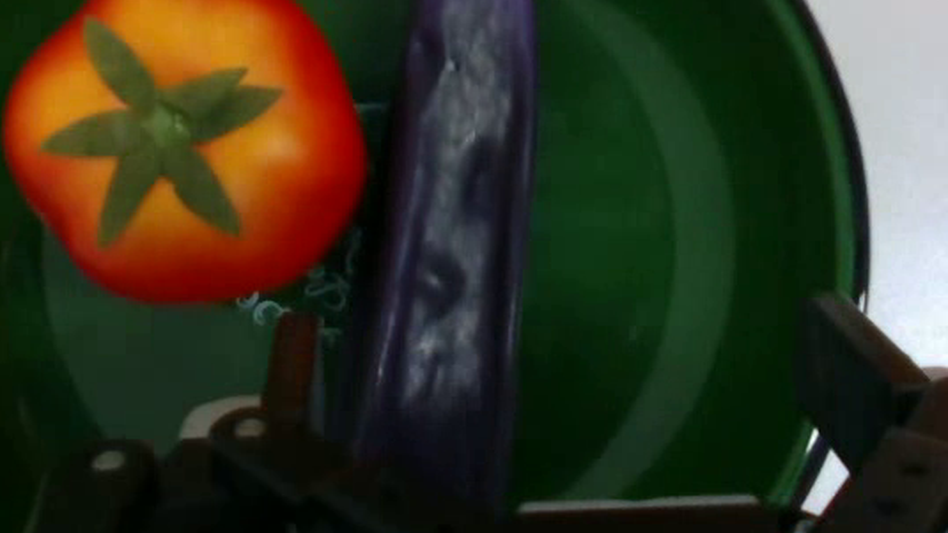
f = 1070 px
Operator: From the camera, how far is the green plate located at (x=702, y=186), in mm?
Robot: 252
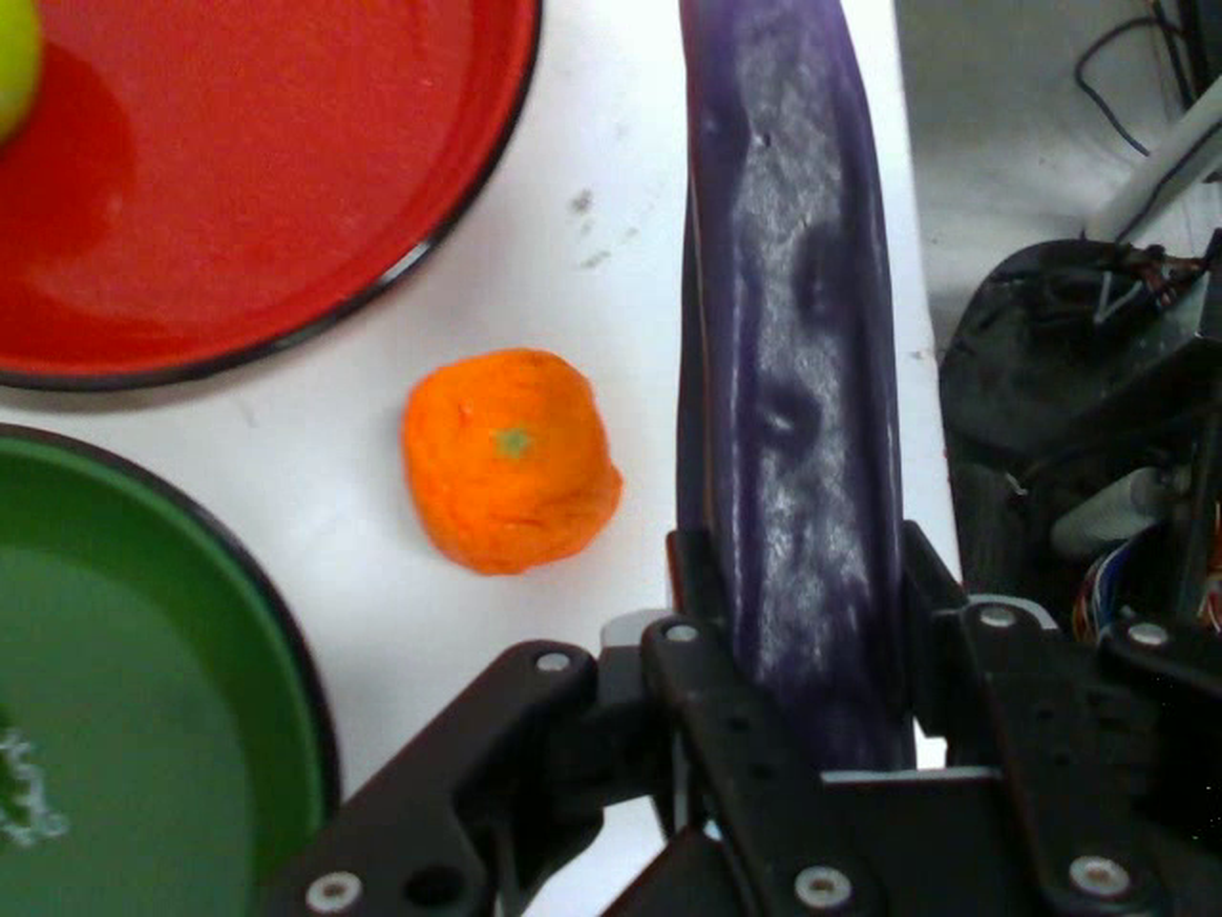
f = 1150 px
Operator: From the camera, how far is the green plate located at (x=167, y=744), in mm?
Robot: 315
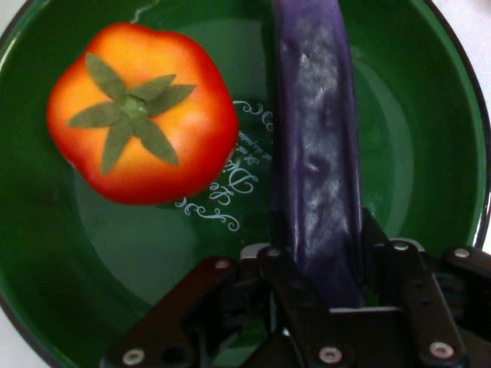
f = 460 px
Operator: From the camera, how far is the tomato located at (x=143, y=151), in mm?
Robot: 169
